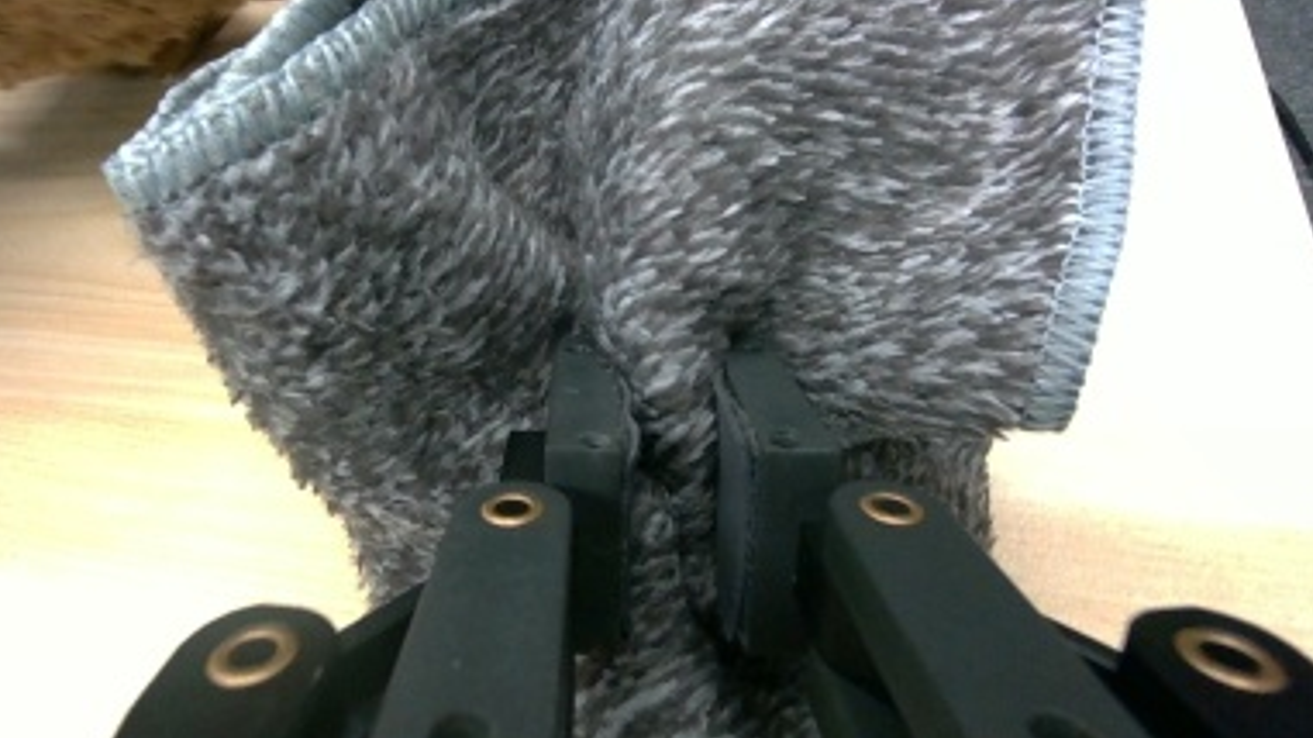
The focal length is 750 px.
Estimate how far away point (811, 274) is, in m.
0.092
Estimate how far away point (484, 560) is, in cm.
6.3
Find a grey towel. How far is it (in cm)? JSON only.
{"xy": [690, 187], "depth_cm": 8.5}
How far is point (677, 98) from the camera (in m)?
0.085
